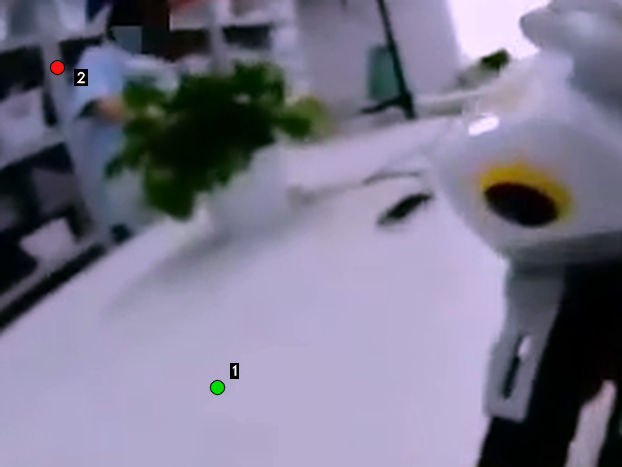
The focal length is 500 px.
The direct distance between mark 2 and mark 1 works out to 238 cm.
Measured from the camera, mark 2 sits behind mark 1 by 180 cm.
